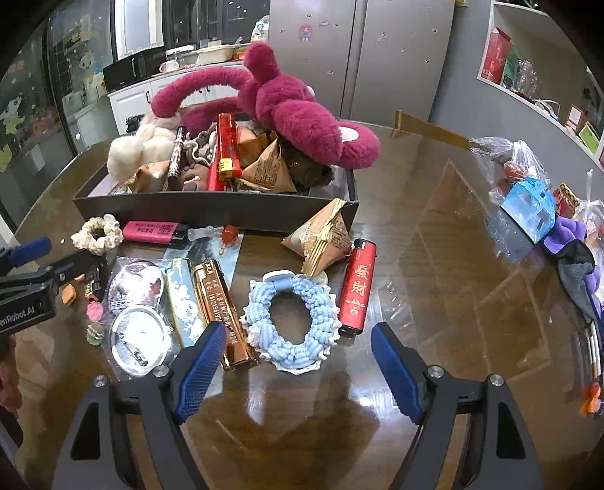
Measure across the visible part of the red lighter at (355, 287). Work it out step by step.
Real size ≈ 2.1 cm
Opposite edges: (342, 285), (371, 290)
Apparent size = √((371 - 342)² + (290 - 285)²) = 29 px
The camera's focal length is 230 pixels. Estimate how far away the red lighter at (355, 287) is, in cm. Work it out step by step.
Depth = focal length · real size / apparent size = 230 · 2.1 / 29 = 16.7 cm
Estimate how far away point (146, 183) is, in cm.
16.4
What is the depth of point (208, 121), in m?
0.249
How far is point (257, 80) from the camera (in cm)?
17.8
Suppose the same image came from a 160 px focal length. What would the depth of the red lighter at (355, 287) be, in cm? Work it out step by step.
Depth = focal length · real size / apparent size = 160 · 2.1 / 29 = 11.6 cm
